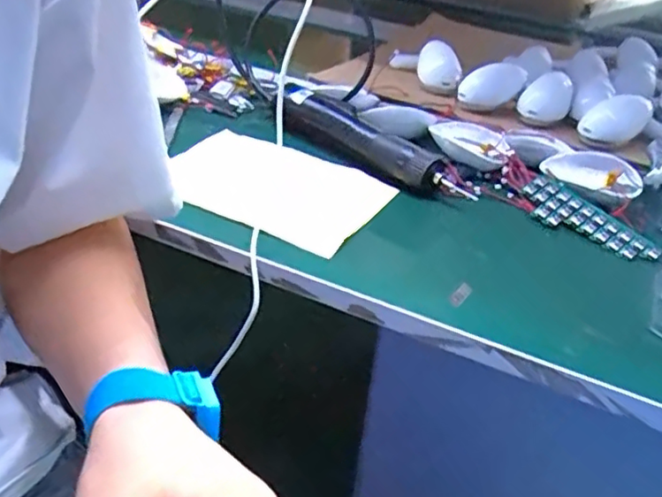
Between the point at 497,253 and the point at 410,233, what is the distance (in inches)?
2.68

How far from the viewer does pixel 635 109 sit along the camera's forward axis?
548mm

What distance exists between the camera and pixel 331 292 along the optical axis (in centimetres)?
40.9

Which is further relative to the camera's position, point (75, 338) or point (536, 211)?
point (536, 211)

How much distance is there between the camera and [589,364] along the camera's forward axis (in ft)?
1.160

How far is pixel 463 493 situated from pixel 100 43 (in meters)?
0.460

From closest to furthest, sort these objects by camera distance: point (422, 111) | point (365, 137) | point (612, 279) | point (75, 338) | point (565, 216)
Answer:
point (75, 338) → point (612, 279) → point (565, 216) → point (365, 137) → point (422, 111)

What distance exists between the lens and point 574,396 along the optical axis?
0.358 metres

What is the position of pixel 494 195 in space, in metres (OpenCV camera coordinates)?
(0.141, -0.045, 0.514)

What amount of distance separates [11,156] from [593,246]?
0.399m

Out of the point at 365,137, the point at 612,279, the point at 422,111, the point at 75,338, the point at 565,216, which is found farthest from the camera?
the point at 422,111

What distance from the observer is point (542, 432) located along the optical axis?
41.7 centimetres

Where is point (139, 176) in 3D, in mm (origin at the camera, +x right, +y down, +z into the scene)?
(-115, -43, 370)

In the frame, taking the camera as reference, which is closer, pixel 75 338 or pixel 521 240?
pixel 75 338

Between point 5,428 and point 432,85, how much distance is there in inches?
20.33

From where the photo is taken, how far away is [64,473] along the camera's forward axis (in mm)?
410

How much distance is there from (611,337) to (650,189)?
0.184 meters

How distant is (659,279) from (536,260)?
3.51 inches

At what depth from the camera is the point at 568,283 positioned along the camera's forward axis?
430 millimetres

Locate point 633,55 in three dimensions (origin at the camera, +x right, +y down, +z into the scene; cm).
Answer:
(39.0, -24.9, 76.0)

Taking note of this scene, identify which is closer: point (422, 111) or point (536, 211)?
point (536, 211)

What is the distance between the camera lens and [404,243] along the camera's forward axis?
1.512 ft

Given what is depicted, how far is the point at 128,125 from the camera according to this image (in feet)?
1.131
